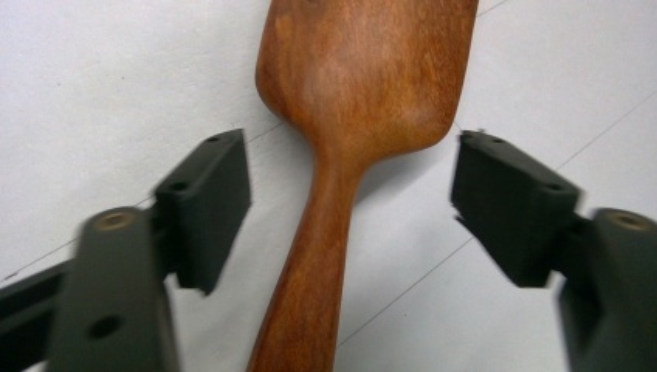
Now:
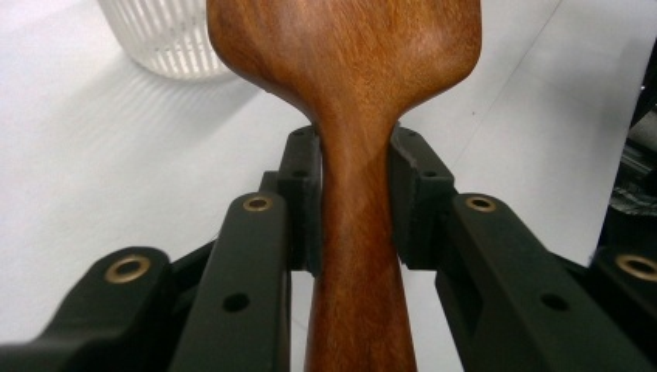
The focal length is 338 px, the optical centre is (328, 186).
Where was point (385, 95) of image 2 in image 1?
moved
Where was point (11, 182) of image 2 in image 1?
out of view
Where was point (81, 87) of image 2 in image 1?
out of view
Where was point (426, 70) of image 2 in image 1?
moved
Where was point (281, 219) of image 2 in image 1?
on the gripper
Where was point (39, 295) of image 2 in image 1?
[238, 49]
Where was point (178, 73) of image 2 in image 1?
out of view
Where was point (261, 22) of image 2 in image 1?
moved
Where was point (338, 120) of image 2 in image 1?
moved
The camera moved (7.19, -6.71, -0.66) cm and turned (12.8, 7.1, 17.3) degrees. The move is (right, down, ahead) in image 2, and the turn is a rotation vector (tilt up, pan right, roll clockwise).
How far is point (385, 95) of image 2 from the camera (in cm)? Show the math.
Match in image 1: it moved, so can't triangulate
Estimated depth ≈ 9.4 cm
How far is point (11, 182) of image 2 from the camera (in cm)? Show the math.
Match in image 1: out of view, so can't triangulate
Estimated depth ≈ 19.8 cm
